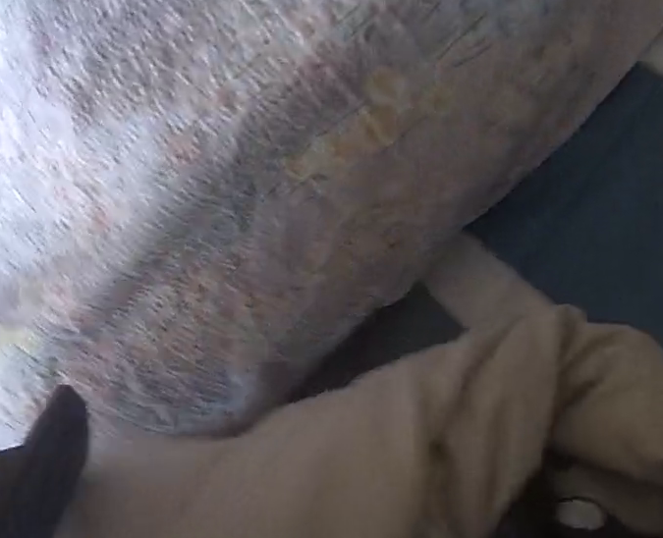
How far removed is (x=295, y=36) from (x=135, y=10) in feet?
0.134

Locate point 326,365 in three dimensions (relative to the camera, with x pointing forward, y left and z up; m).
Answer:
(0.251, 0.002, -0.041)

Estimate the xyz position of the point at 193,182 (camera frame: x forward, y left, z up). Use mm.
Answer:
(159, 37, 24)

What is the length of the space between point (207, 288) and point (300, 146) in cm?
5.5

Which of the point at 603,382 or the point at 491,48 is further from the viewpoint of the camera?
the point at 491,48

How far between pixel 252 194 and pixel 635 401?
114 mm

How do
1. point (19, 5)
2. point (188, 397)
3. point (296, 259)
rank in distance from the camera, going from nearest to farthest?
point (19, 5) → point (296, 259) → point (188, 397)

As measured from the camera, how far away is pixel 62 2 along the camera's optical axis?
132mm

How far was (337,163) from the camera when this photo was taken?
0.170 m

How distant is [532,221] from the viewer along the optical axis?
0.221 m

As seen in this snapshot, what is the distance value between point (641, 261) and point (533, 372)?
108 mm

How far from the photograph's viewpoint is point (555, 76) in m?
0.176

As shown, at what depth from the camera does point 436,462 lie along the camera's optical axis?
0.342 feet

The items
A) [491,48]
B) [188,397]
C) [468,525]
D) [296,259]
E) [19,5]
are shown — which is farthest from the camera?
[188,397]

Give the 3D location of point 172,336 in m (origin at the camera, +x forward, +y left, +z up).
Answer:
(0.195, 0.053, -0.023)

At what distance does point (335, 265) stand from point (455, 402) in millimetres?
91

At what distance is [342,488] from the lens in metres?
0.101

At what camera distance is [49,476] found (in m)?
0.092

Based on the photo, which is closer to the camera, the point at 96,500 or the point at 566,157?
the point at 96,500

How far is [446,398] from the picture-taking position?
10.8 centimetres

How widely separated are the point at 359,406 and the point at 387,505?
0.81 inches

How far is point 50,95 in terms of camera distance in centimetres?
14.6
